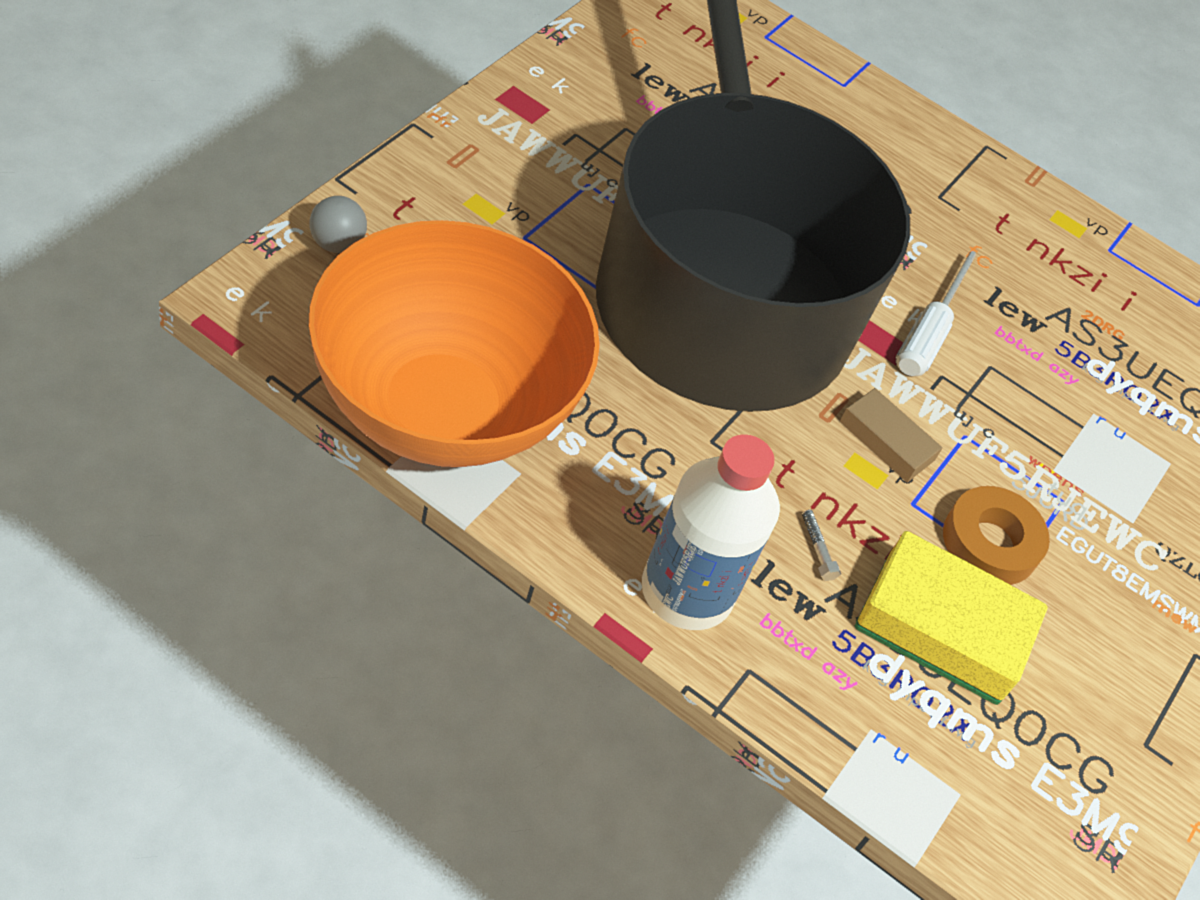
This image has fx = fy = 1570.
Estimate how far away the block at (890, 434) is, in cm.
108.4
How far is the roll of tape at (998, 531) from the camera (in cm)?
102.1
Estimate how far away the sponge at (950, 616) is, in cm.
96.0
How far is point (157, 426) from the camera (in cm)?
171.1
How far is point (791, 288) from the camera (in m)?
1.163
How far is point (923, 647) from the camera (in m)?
0.979
